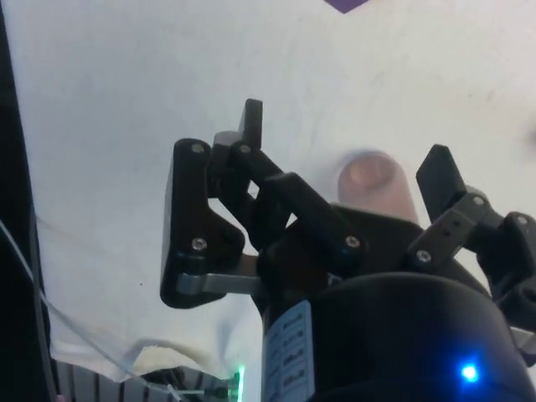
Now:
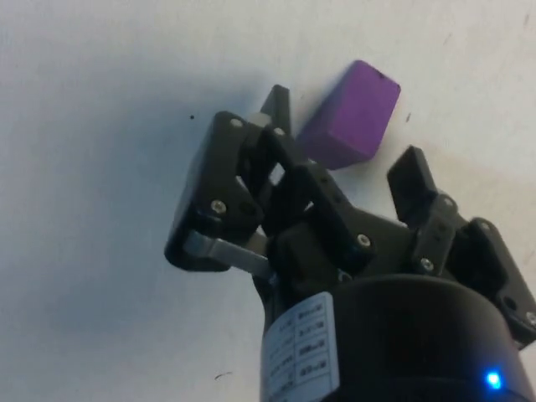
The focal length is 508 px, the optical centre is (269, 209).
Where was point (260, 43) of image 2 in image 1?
out of view
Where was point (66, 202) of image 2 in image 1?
[149, 35]
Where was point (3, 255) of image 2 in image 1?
[100, 78]
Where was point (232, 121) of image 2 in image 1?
moved
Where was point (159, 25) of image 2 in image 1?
out of view
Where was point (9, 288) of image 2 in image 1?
[101, 107]
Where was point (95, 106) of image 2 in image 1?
out of view
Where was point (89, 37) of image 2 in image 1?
out of view
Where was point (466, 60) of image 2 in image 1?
out of view
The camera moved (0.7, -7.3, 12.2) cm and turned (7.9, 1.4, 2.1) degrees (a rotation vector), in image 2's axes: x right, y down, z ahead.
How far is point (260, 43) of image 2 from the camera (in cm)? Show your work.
Match in image 1: out of view, so can't triangulate
Depth ≈ 23.6 cm
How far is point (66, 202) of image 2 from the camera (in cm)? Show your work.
Match in image 1: (149, 35)
Lens distortion: small
Corrected for the turn = (149, 35) rotated by (-7.9, -1.4, -2.1) degrees = (135, 114)
Parallax in y = 114 - 202 = -88 px
Pixels from centre = 114 - 209 = -95 px
Depth = (focal length * move down - pixels from centre * move ahead) / parallax = (508 * (-7.3) - (-95) * 12.2) / (-88) = (-3708.4 - (-1159)) / (-88) = -2549.4 / (-88) = 29.0 cm
